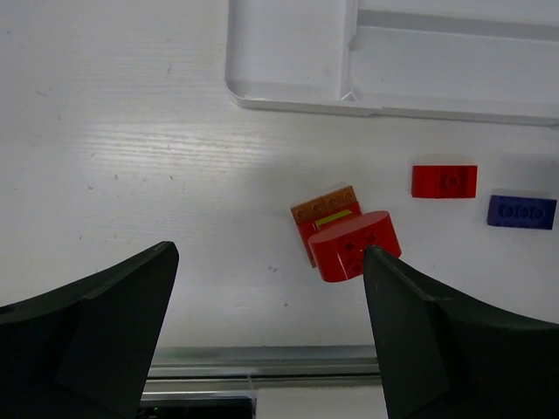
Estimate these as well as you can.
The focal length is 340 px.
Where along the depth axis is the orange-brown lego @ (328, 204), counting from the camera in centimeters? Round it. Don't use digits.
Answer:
Thirty-three centimetres.
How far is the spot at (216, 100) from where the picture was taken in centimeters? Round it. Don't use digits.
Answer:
Thirty-two centimetres.
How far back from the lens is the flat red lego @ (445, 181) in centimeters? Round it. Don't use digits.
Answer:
Thirty-two centimetres.
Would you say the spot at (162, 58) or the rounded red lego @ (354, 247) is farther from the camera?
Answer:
The spot at (162, 58).
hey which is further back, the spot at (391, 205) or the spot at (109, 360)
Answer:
The spot at (391, 205).
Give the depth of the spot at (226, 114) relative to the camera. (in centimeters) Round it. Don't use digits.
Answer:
Thirty-two centimetres.
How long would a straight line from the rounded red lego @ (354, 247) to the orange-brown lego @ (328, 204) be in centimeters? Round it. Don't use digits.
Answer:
Ten centimetres.
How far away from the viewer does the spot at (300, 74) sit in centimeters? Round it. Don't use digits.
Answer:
Thirty-two centimetres.
